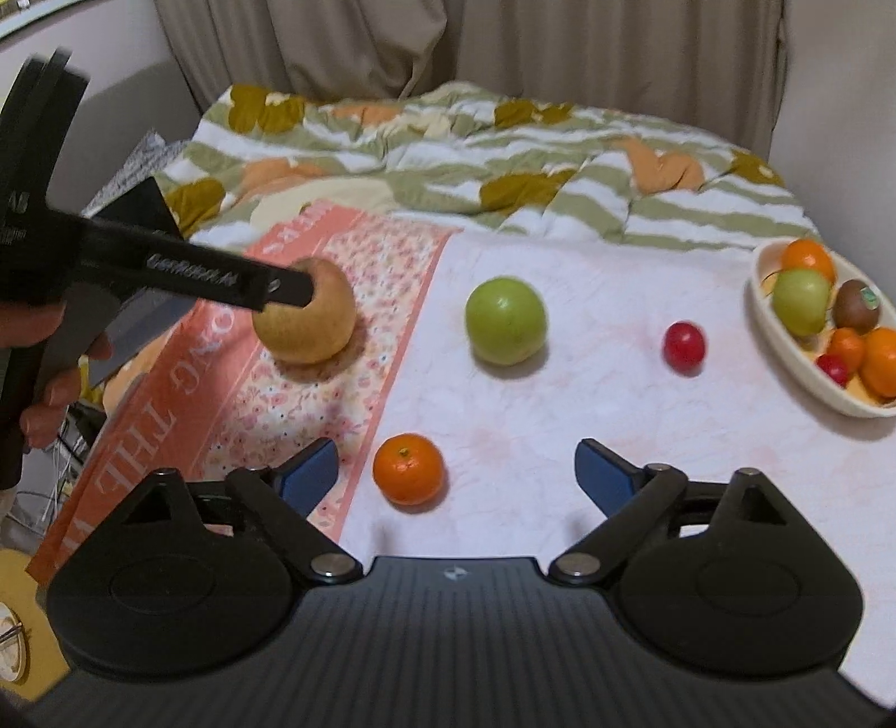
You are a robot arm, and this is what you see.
Operator: Hey, how wide's the green apple at (505, 314)?
Robot: Best guess: 0.05 m.
Operator: If you measured straight from the green apple at (505, 314) to the bowl at (798, 360) with a ruler, what would you get?
Robot: It's about 0.21 m.
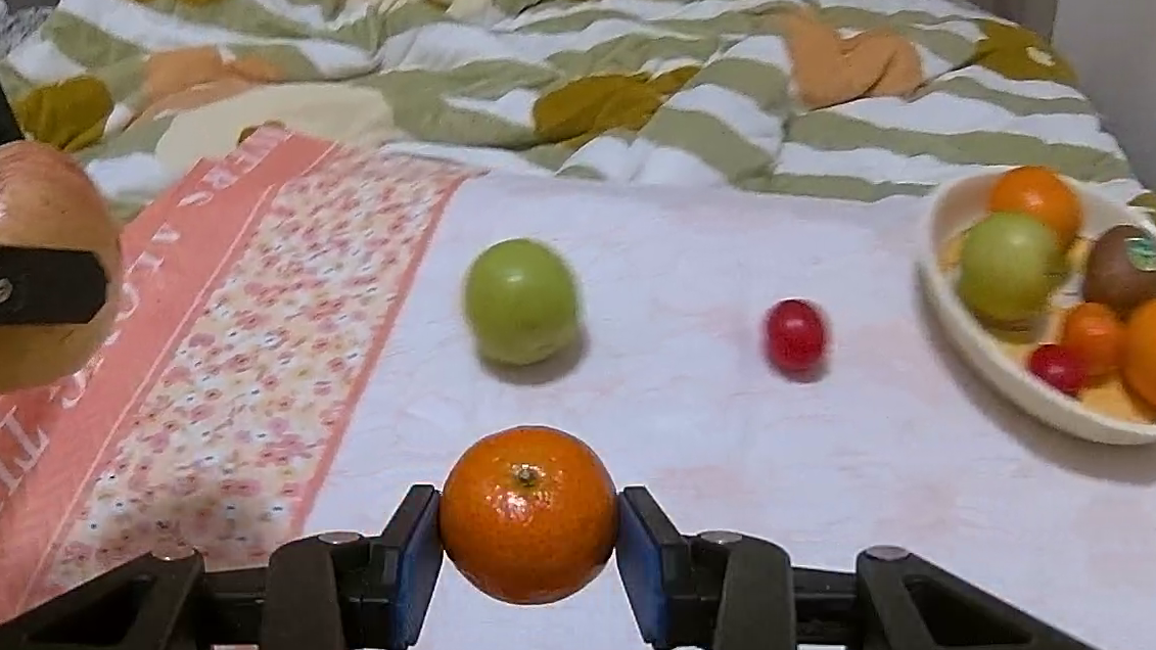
Operator: If you measured straight from the green apple at (521, 300) to the bowl at (992, 356) with a ruler, what would you get?
Robot: It's about 0.21 m.
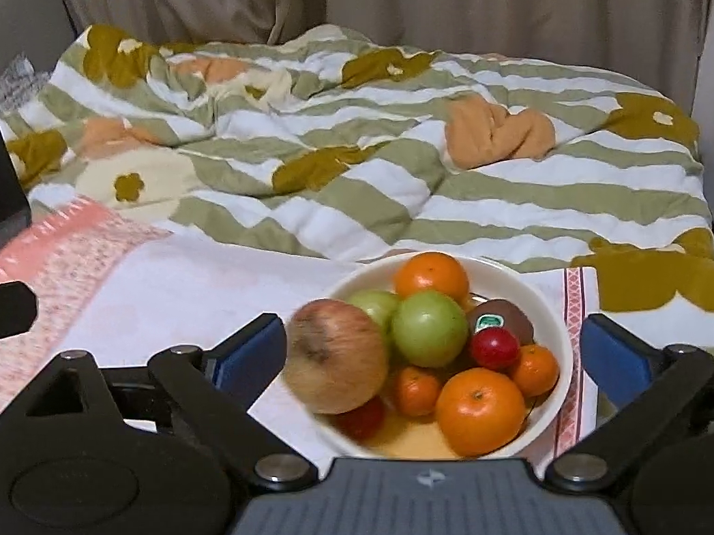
Operator: If you measured straight from the small red fruit at (496, 347) to the green apple at (431, 323) with a ruler, what would you get?
Robot: It's about 0.05 m.
